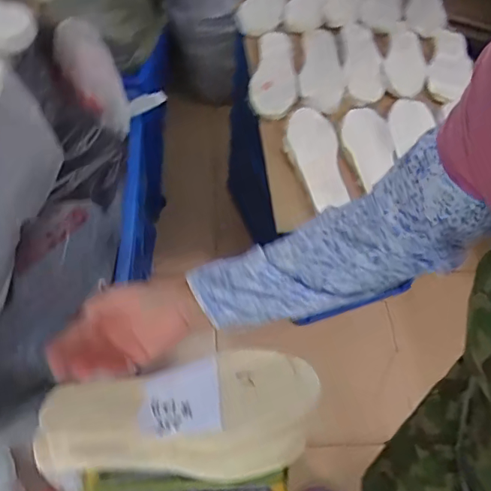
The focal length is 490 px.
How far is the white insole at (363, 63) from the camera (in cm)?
109.9
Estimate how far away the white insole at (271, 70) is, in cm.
105.2
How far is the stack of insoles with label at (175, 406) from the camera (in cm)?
57.0
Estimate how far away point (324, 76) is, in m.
1.062
